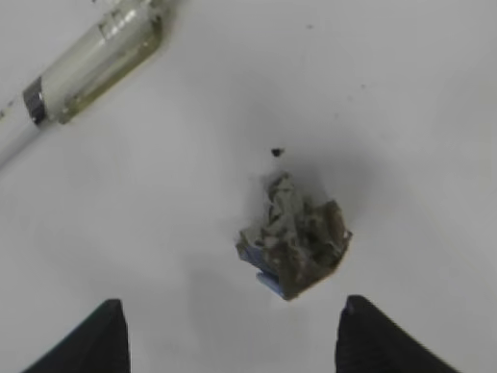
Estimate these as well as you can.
The depth of the white pen at pixel (51, 91) is 14.1 centimetres.
Aiming the end effector at the white pen at pixel (51, 91) requires, in the camera image, a move up.
In the photo, the crumpled paper wad at pixel (295, 245) is found to the right of the gripper.
